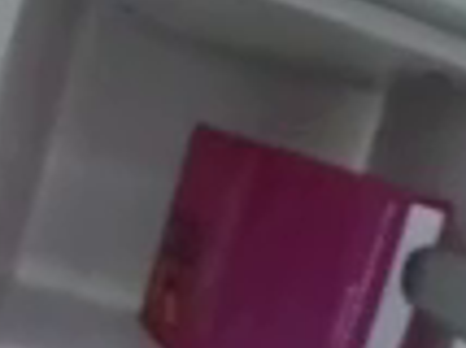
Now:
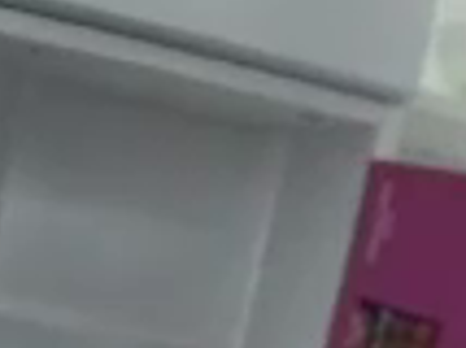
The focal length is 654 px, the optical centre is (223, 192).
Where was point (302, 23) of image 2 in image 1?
out of view
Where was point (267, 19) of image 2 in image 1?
out of view
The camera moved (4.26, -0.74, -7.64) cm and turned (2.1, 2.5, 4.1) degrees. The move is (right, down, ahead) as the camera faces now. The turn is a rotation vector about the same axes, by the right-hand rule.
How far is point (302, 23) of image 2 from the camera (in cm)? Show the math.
Same point in image 1: out of view, so can't triangulate
Depth ≈ 37.2 cm
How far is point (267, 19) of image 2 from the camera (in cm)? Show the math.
Same point in image 1: out of view, so can't triangulate
Depth ≈ 36.9 cm
